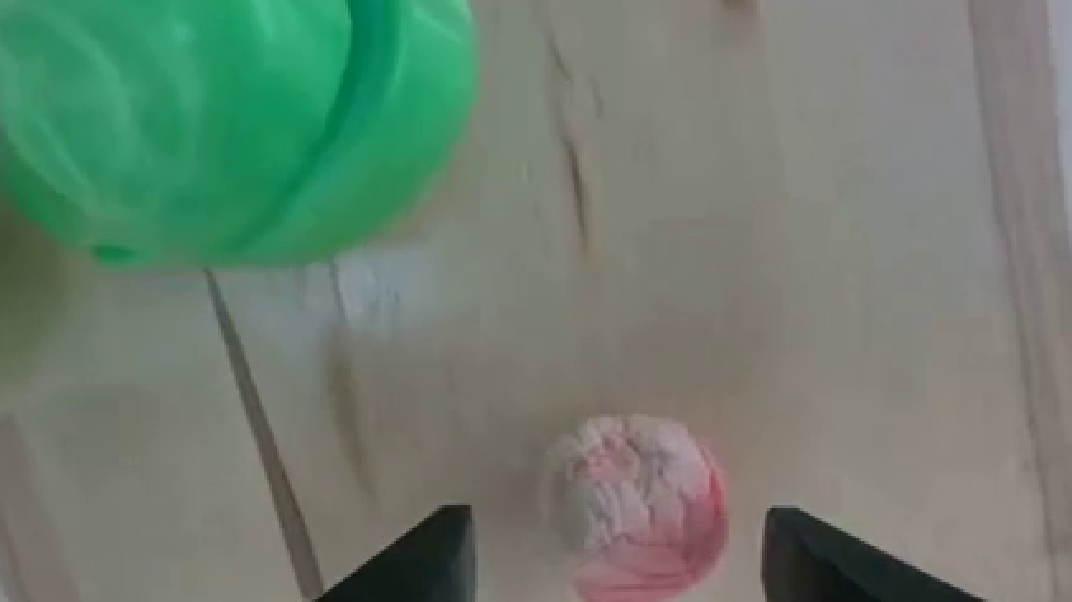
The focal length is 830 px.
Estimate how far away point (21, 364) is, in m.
0.12
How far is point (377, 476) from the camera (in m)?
0.13
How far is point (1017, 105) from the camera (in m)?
0.13
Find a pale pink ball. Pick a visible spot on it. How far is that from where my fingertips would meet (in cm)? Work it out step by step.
Where the fingertips would meet: pixel (643, 547), depth: about 10.9 cm
Pale pink ball: pixel (631, 471), depth: about 13.3 cm
Ahead = object depth - fingertip depth = 13.3 - 10.9 = 2.4 cm
Right of the fingertips: about 0.0 cm
Down from the fingertips: about -0.8 cm
Distance = sqrt(ahead^2 + right^2 + down^2) = sqrt(2.4^2 + 0.0^2 + (-0.8)^2) = 2.5 cm
